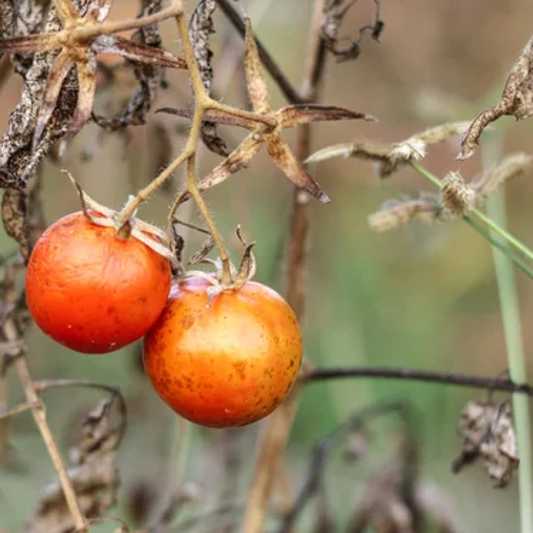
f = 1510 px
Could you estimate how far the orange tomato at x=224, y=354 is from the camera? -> About 27 centimetres.
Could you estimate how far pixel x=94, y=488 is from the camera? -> About 35 centimetres.
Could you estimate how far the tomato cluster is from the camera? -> About 28 centimetres.
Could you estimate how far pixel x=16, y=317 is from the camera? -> About 34 centimetres.
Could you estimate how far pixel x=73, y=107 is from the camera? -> About 28 centimetres.
